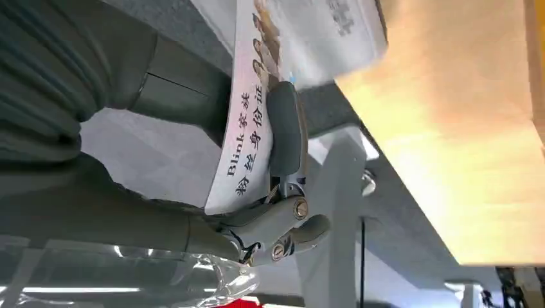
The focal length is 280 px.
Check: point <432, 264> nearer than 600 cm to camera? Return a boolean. True
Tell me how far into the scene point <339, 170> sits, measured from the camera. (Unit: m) I'd estimate 1.24 m.
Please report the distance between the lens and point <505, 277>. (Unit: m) I'd estimate 1.56 m.
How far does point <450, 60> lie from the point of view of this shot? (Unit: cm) 18 cm, roughly.
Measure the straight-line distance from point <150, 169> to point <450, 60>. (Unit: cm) approx 224 cm
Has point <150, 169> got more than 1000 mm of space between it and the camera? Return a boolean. True
